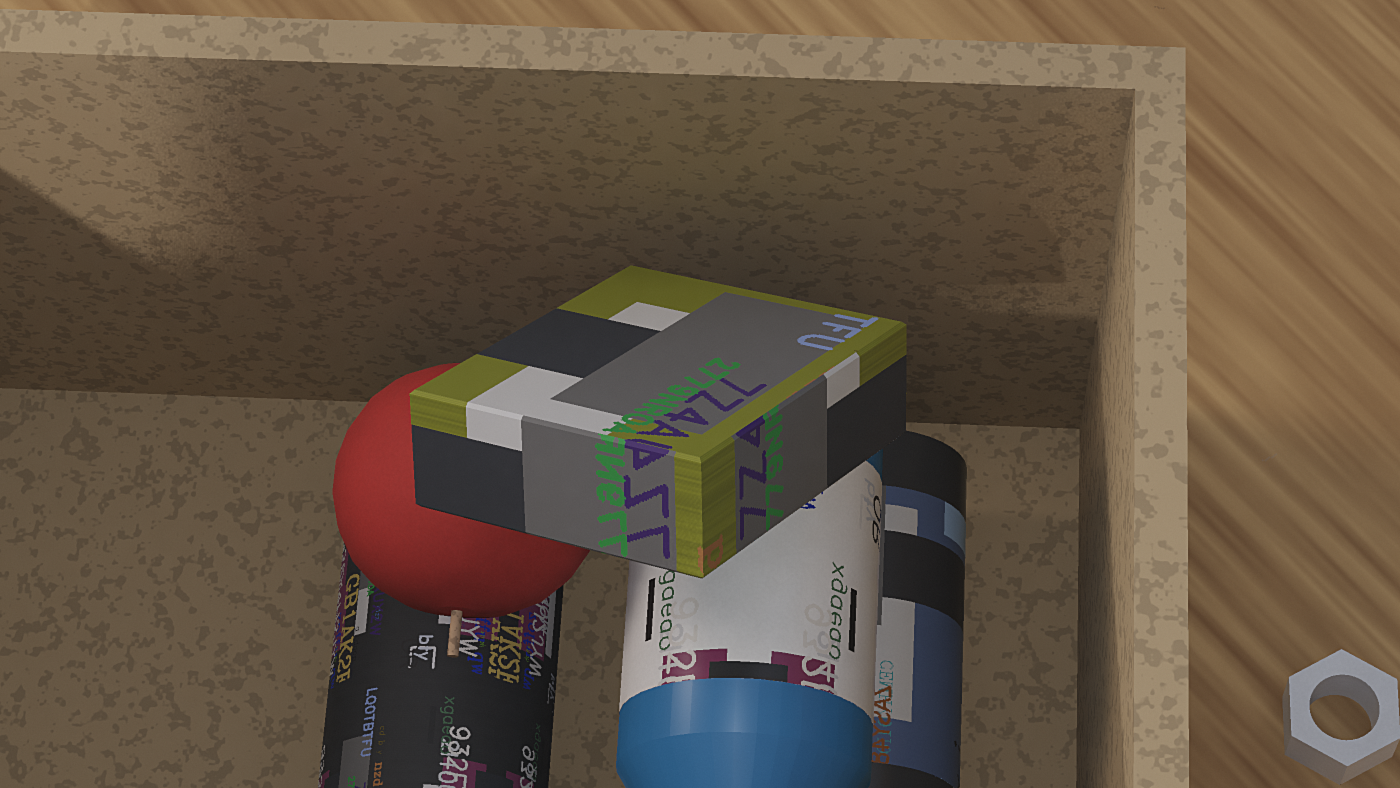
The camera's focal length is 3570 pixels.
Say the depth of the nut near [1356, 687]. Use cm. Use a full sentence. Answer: The nut near [1356, 687] is at a depth of 85.6 centimetres.
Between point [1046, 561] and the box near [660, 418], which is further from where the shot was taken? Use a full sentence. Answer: Looking at the box near [660, 418] and point [1046, 561], the one further back is point [1046, 561].
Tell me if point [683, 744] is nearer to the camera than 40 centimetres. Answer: nope
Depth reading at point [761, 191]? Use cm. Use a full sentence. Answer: Point [761, 191] lies at roughly 79.1 centimetres from the camera.
